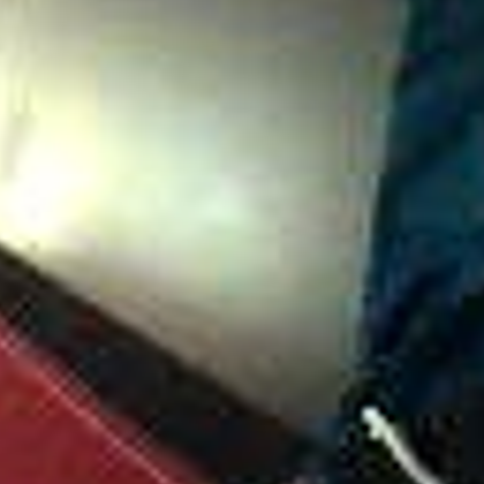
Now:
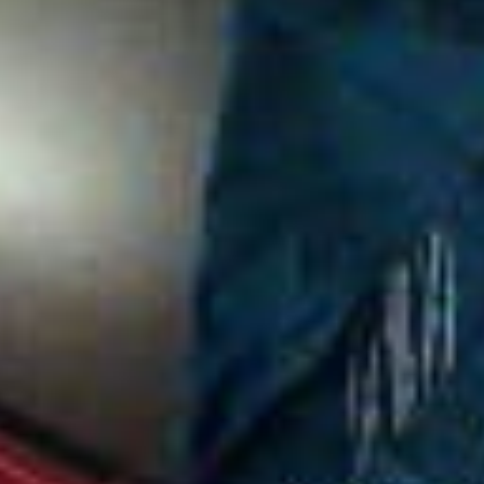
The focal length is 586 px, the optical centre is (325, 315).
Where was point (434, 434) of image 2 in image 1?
out of view
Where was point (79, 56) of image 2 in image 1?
out of view
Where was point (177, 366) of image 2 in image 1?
[350, 295]
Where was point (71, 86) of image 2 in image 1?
[258, 8]
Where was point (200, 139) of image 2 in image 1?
[386, 39]
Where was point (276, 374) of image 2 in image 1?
[461, 292]
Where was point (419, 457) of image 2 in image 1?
out of view
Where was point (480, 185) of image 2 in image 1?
out of view
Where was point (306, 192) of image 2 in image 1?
out of view
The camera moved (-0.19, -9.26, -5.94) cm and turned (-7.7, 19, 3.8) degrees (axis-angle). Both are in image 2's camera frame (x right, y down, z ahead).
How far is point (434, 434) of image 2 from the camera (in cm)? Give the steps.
Same point in image 1: out of view, so can't triangulate
Depth ≈ 35.1 cm
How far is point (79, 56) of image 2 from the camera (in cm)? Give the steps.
Same point in image 1: out of view, so can't triangulate
Depth ≈ 35.3 cm
